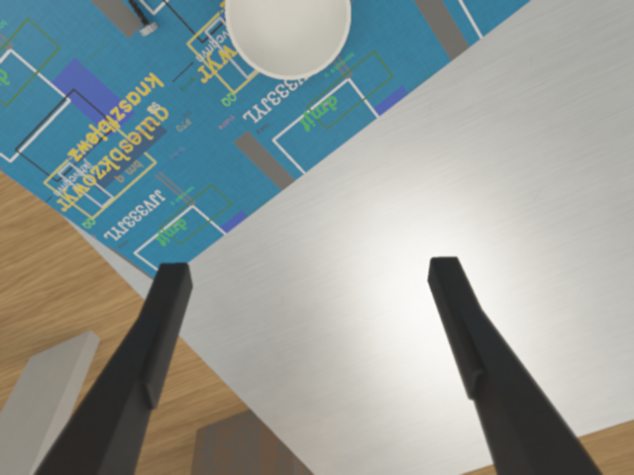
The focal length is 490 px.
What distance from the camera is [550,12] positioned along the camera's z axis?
383 millimetres

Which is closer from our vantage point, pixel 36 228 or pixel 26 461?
pixel 26 461

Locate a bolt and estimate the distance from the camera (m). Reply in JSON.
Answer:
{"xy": [145, 21], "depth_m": 0.356}

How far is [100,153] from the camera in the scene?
1.383ft

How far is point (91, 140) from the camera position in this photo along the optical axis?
1.358 ft

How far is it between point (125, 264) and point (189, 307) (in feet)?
0.273

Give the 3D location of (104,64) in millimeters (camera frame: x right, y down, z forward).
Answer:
(-166, -135, 380)

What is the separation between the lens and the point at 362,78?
0.401 meters

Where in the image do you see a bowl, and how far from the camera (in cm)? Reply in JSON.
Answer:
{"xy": [288, 34], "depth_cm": 37.3}

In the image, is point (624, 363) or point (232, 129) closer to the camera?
point (232, 129)

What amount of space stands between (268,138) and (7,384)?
1.679 m

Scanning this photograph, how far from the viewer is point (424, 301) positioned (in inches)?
21.71

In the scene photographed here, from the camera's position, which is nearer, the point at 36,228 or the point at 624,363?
the point at 624,363

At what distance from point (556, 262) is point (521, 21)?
0.267 m

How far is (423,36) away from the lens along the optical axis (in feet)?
1.263

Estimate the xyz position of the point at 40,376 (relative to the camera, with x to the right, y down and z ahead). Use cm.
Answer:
(-82.6, 41.5, 144.9)

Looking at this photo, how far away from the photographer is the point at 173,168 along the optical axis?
0.435 m

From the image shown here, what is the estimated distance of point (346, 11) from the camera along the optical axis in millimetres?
352

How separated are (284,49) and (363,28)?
0.063 m
